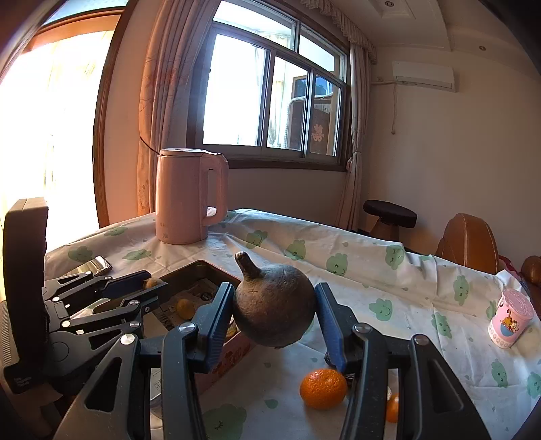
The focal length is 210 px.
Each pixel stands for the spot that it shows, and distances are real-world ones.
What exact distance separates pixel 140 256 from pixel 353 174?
2248 mm

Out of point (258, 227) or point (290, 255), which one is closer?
point (290, 255)

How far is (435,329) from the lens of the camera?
23.5 centimetres

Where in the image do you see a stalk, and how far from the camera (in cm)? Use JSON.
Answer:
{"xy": [250, 268], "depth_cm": 10.2}

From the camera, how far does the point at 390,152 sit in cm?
204.7

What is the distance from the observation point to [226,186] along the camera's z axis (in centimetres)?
44.2

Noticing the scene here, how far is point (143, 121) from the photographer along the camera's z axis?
2.484 ft

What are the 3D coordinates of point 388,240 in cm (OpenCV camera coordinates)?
(117.7, 7.0, 187.5)

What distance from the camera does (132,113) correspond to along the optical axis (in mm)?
737

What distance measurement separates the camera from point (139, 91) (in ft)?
2.31

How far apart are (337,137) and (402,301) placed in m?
2.17

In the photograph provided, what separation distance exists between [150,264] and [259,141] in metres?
1.33

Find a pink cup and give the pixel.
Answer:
(510, 318)

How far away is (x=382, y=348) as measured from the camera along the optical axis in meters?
0.06

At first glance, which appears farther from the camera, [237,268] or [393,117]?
[393,117]

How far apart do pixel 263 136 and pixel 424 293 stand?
1.45 m

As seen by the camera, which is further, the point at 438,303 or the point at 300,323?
the point at 438,303

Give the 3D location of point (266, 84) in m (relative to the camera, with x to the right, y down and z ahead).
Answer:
(-0.046, -1.118, 1.277)

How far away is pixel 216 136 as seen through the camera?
4.070ft
